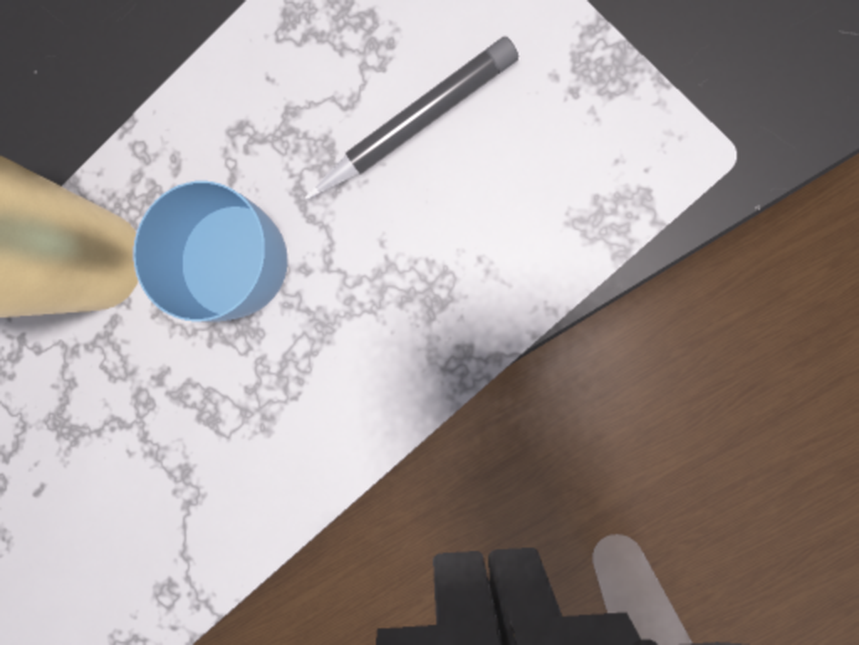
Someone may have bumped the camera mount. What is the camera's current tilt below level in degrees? 80
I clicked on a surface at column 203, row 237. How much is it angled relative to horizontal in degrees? 0
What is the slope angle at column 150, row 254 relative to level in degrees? 87
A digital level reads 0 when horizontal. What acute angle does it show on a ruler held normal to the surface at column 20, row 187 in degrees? 7
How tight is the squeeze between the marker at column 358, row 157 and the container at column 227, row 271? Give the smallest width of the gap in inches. 0.8
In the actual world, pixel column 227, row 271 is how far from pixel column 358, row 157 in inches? 3.7
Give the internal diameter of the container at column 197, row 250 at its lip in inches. 2.6
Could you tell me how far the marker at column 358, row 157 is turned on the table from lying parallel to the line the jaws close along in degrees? 31
